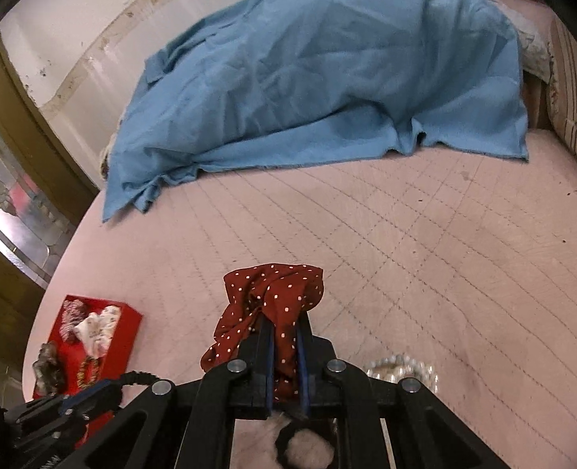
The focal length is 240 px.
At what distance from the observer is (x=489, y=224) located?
20.3 centimetres

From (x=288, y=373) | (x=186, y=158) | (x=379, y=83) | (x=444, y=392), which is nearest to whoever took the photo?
(x=288, y=373)

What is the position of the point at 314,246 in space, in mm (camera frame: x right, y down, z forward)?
(29, 13, 263)

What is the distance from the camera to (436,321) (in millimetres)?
169

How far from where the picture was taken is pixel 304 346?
8.8cm

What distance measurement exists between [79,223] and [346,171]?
123.9cm

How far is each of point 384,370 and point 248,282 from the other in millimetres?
129

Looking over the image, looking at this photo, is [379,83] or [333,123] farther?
[333,123]

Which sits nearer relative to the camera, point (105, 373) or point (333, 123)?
point (105, 373)

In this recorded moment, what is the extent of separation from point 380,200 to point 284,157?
0.607ft

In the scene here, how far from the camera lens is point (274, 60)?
0.316 metres

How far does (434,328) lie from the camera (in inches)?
6.56

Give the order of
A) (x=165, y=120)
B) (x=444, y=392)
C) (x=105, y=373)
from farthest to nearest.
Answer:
(x=165, y=120) → (x=105, y=373) → (x=444, y=392)

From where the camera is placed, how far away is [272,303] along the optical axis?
11.0 centimetres

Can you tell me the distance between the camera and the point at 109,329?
0.232m

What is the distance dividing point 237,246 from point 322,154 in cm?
19.8

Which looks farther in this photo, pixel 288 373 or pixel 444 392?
pixel 444 392

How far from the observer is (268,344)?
9.0cm

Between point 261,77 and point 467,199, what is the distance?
0.350m

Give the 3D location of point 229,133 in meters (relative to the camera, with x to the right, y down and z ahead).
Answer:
(-0.108, -0.191, 0.418)

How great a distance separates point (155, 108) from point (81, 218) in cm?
83.0

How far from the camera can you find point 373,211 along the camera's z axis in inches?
10.61

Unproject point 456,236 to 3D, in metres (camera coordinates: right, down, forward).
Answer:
(0.177, -0.001, 0.211)
